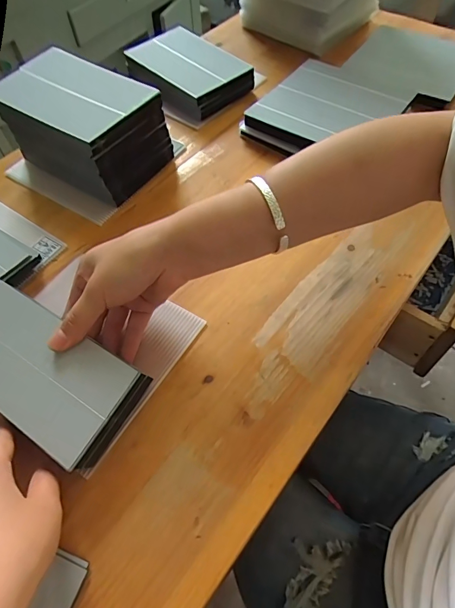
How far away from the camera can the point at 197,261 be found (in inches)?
11.76

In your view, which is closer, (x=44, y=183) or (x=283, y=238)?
(x=283, y=238)

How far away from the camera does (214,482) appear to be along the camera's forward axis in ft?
0.950

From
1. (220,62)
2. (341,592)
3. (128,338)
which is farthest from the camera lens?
(220,62)

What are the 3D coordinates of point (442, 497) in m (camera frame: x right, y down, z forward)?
(0.200, 0.180, 0.366)

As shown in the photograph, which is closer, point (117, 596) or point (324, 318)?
point (117, 596)

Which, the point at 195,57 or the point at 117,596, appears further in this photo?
the point at 195,57

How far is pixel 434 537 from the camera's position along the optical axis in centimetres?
34.0

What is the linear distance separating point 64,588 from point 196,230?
9.93 inches

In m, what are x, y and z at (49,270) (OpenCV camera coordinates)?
(-0.182, -0.034, 0.402)

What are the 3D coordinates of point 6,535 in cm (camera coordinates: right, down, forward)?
(-11.5, 12.1, 20.5)

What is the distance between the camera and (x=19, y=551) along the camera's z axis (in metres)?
0.201

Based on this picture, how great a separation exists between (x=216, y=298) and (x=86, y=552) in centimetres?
22.3

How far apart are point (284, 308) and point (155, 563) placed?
22.5 centimetres

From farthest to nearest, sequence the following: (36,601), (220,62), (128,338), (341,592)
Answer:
1. (220,62)
2. (341,592)
3. (128,338)
4. (36,601)

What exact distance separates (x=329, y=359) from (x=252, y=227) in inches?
5.39

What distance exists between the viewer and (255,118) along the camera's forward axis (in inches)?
18.76

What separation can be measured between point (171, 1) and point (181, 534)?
1531 mm

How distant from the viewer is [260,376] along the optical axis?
335 mm

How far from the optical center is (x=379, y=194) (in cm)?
30.2

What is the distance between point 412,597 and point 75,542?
0.264 meters

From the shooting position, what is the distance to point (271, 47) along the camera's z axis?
2.037 ft

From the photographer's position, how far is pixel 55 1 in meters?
1.037
